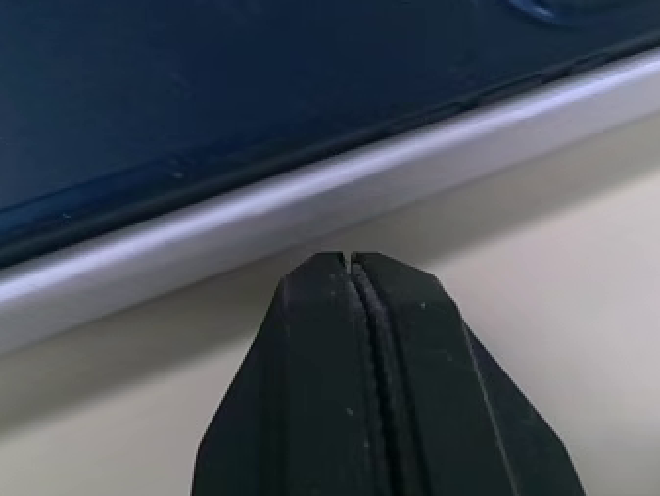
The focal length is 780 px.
distance camera to the surface at column 87, row 244 (metres): 0.085
the surface at column 130, row 263 depth from viewpoint (metres): 0.089
the surface at column 506, row 42 depth (from camera) (metres): 0.105
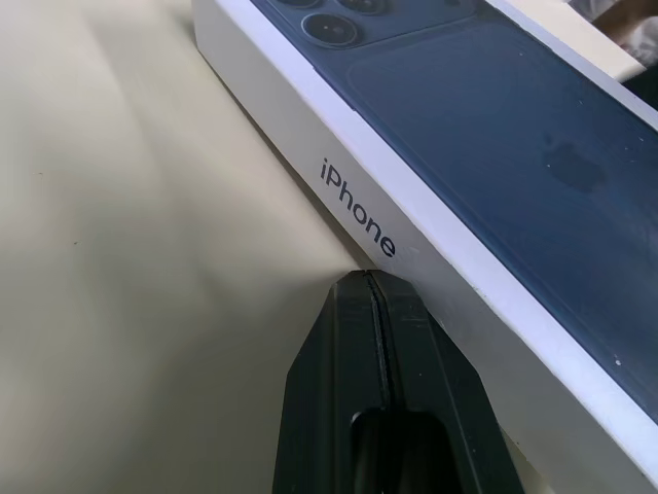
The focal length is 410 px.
distance camera to the surface at column 93, row 419 (metres): 0.076
the surface at column 450, row 196 depth from viewpoint (metres): 0.083
the surface at column 40, row 452 depth (from camera) (metres): 0.072
